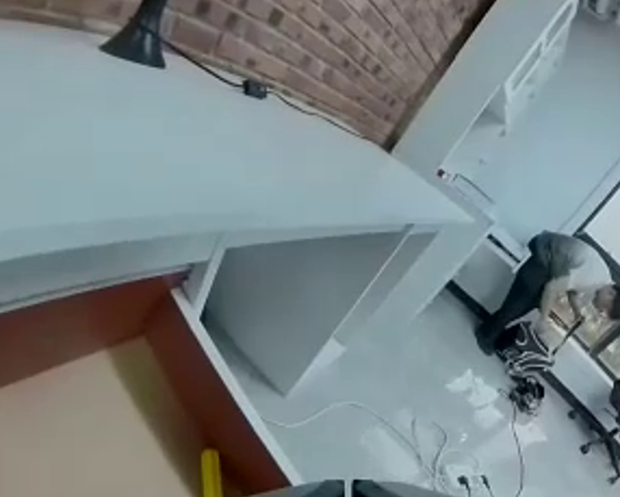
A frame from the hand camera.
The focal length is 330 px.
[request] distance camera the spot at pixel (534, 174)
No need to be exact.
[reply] About 221 centimeters
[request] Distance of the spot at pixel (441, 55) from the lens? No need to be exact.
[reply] About 141 centimeters
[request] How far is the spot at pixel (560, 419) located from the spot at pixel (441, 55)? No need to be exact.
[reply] About 248 centimeters
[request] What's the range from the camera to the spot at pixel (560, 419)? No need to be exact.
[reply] About 179 centimeters
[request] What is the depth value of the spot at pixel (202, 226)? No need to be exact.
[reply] About 17 centimeters
